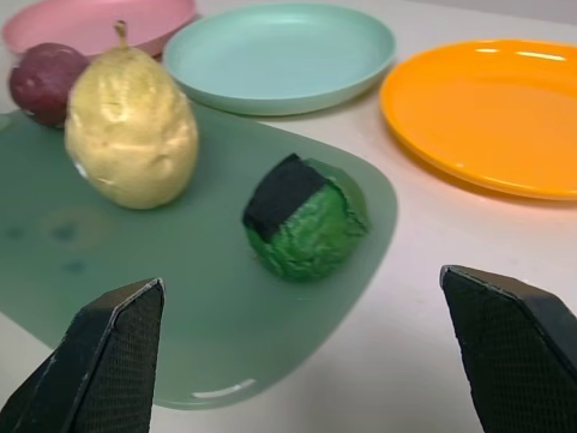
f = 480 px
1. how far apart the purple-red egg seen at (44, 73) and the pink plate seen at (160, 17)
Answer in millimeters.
234 millimeters
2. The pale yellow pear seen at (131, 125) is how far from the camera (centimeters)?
23.0 centimeters
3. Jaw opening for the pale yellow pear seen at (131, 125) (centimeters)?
7.6 centimeters
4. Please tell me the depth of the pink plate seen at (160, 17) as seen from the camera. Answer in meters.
0.503 meters
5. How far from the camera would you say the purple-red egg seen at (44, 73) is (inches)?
12.5 inches
